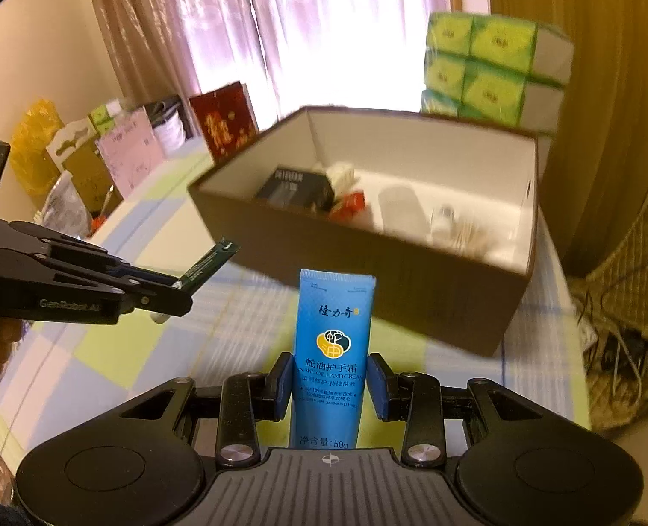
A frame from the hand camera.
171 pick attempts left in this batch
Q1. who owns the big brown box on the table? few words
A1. Can't tell from the photo

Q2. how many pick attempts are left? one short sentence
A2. There are 171 pick attempts left.

Q3. Along the viewing direction, how far away is pixel 437,137? Use centimetres. Return JSON.
A3. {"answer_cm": 36.4}

Q4. Is it the case that the plaid cloth at 130,355 lies farther from the camera than pixel 145,253? Return JSON.
A4. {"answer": false}

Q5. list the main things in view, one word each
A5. Box, tube, tablecloth, curtains, grippers

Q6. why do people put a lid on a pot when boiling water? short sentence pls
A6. It traps heat so the water boils faster.

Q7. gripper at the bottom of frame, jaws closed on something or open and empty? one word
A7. Closed

